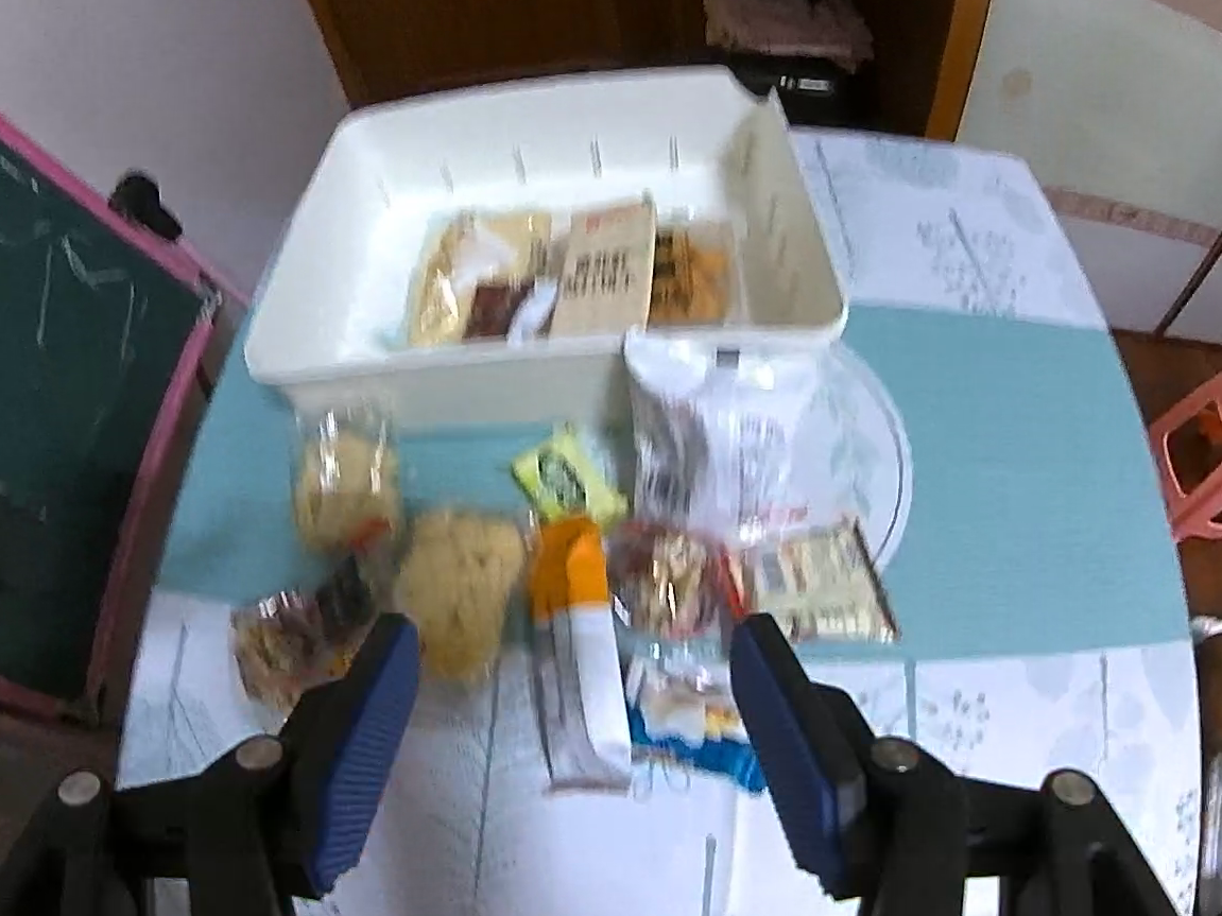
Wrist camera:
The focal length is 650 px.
Input: What distance is there between the white plastic bin at x=681, y=139 and the green packet at x=557, y=474? Use centimeters. Leave out the unit.
Output: 27.0
Input: For my lab report, what is the width of the green packet? Use centimeters. Leave out the unit.
Output: 3.8
Input: Say which is nearer to the lens: the green packet or the white plastic bin.
Output: green packet
